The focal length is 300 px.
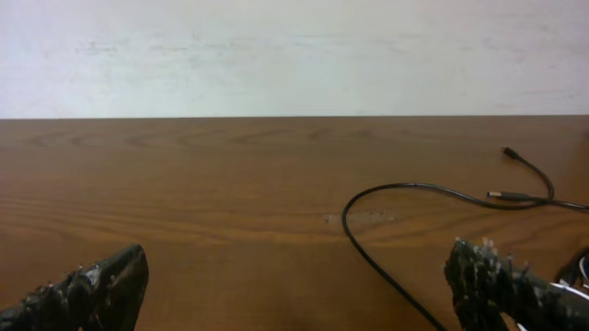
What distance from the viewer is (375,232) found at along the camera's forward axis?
334 mm

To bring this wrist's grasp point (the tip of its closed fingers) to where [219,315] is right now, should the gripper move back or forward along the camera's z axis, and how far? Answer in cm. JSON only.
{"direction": "forward", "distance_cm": 16.0}

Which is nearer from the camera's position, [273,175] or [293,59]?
[273,175]

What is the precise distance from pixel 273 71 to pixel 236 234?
34.0 centimetres

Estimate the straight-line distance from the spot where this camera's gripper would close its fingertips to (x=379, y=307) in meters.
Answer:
0.201

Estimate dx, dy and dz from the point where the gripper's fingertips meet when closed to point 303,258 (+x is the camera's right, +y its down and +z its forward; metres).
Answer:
(0.012, 0.062, 0.210)

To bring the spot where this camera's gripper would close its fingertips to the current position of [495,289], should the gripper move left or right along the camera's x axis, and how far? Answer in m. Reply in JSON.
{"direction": "right", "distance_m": 0.051}

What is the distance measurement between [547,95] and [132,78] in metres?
0.810

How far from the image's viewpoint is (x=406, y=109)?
601 mm

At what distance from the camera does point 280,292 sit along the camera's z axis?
272mm

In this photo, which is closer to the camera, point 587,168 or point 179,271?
point 179,271

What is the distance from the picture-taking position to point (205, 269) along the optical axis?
0.969 ft

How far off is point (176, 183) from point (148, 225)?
85 millimetres

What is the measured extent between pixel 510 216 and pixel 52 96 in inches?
32.17

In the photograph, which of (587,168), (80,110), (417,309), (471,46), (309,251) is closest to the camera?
(417,309)

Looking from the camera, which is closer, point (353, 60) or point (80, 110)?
point (353, 60)

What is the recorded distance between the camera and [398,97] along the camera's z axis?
58.9cm

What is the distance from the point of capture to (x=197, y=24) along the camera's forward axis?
522mm

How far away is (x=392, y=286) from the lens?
275mm

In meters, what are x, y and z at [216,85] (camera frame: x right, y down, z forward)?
(-0.145, -0.151, 0.576)

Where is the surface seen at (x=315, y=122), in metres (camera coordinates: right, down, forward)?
(0.045, -0.081, 0.583)

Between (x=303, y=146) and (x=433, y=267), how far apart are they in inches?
10.92

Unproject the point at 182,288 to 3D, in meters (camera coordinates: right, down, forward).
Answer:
(-0.102, 0.116, 0.278)

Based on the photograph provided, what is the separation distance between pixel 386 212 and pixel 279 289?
0.532 ft

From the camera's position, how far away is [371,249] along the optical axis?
0.312 m

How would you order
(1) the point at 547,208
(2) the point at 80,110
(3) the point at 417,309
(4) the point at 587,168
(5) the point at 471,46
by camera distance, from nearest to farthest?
(3) the point at 417,309
(1) the point at 547,208
(4) the point at 587,168
(5) the point at 471,46
(2) the point at 80,110

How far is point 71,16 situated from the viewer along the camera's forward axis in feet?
1.727
